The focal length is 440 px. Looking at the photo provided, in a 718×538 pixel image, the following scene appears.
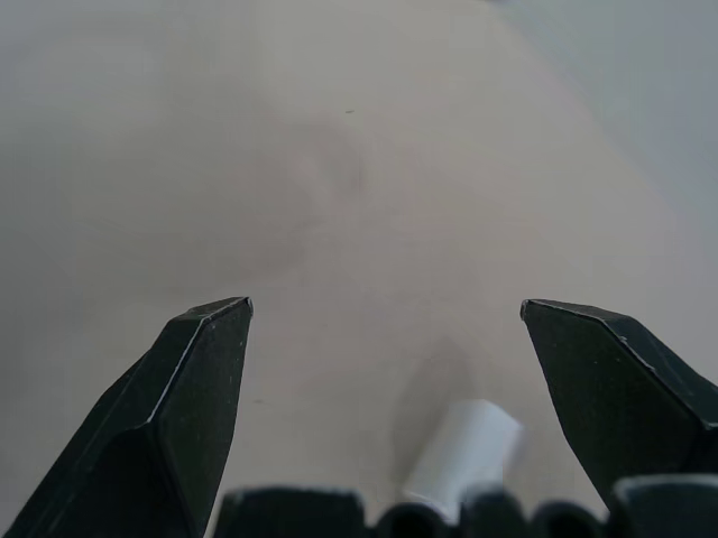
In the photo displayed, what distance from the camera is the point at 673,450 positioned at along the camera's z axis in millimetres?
60

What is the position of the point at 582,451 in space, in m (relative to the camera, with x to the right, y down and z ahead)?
(0.041, 0.033, 0.080)

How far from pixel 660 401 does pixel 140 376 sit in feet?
0.24

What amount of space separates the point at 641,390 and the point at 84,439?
78mm

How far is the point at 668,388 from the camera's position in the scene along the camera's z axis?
6.1 centimetres

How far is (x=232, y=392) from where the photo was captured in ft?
0.29

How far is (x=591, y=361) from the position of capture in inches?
2.99

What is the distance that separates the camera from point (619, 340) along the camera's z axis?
6.9 centimetres

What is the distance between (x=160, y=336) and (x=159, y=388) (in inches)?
0.44

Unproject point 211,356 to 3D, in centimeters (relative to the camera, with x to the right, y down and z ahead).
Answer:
(-2.4, 1.5, 7.6)

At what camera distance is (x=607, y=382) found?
7.2 centimetres

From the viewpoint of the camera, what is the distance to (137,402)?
60 millimetres

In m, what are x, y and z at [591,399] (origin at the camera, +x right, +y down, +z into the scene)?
(0.041, 0.023, 0.076)

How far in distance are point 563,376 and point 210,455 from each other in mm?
67

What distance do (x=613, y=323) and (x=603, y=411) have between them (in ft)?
0.05

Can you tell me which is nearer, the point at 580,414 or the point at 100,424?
the point at 100,424

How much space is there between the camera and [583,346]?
0.08 metres

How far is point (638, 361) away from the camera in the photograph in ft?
0.21
